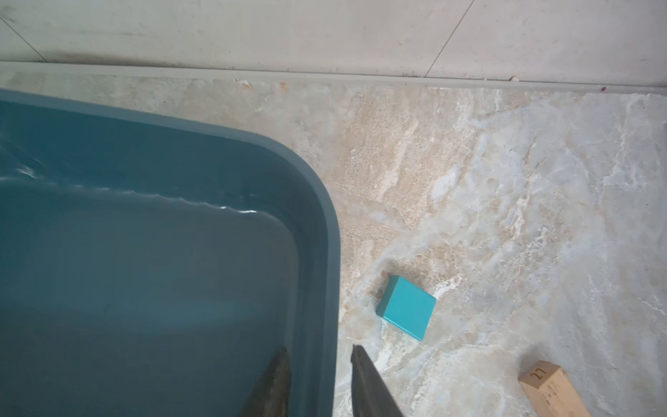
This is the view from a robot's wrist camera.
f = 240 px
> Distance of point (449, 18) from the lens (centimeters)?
19.5 centimeters.
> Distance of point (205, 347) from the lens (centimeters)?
11.5 centimeters.
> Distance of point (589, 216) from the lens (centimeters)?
20.4 centimeters.
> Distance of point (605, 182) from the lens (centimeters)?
21.4 centimeters.
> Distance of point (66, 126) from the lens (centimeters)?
9.3 centimeters.
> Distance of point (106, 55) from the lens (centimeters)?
16.8 centimeters.
